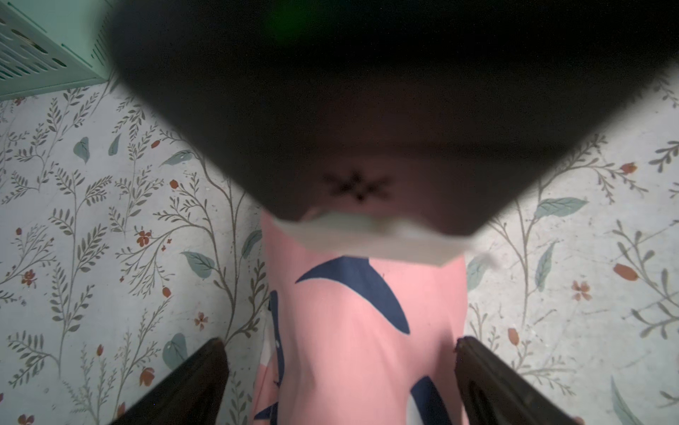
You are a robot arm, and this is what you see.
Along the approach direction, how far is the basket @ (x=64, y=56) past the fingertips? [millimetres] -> Around 215 millimetres forward.
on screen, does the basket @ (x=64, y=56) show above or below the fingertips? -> In the shot, the basket @ (x=64, y=56) is above the fingertips.
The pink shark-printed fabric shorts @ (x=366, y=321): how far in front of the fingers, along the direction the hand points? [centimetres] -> 0.6 centimetres in the pointing direction.
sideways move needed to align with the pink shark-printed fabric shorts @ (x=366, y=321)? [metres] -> 0.011 metres right, roughly.
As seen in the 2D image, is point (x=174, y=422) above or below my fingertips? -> Point (x=174, y=422) appears below the fingertips in the 2D image.
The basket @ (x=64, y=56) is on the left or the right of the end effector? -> The basket @ (x=64, y=56)? left.
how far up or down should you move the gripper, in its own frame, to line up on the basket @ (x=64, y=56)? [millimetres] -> Move 110 millimetres up.
